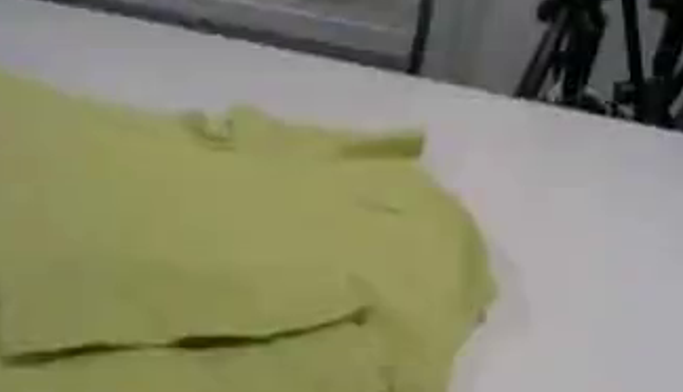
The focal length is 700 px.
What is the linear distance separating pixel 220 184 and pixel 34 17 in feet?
1.42

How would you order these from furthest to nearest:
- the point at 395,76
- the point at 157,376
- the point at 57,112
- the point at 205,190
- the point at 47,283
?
the point at 395,76
the point at 57,112
the point at 205,190
the point at 47,283
the point at 157,376

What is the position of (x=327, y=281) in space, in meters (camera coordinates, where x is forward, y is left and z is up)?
(0.351, 0.007, -0.043)

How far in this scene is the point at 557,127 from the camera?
0.64m

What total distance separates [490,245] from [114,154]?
250 millimetres

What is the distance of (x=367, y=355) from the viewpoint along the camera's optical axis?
0.997 feet

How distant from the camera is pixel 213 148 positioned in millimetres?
500

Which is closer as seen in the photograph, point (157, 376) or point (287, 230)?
point (157, 376)

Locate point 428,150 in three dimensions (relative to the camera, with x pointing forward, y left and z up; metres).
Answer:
(0.558, -0.069, 0.034)

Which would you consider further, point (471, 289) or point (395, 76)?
point (395, 76)

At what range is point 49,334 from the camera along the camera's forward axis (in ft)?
0.95

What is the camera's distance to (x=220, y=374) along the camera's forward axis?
286 mm

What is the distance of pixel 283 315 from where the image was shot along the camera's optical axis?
319mm

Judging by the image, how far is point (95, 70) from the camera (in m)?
0.64

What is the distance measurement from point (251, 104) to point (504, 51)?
45.06 inches

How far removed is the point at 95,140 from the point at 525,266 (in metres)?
0.30

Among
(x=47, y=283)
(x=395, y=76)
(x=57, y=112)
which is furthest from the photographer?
(x=395, y=76)

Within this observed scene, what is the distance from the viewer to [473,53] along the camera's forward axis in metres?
1.64

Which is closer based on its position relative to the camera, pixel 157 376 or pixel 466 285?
pixel 157 376

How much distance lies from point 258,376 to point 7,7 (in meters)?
0.66

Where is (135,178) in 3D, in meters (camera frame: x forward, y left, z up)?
(0.442, 0.128, 0.010)

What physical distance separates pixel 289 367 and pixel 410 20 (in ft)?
3.43

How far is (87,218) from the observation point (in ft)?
1.27
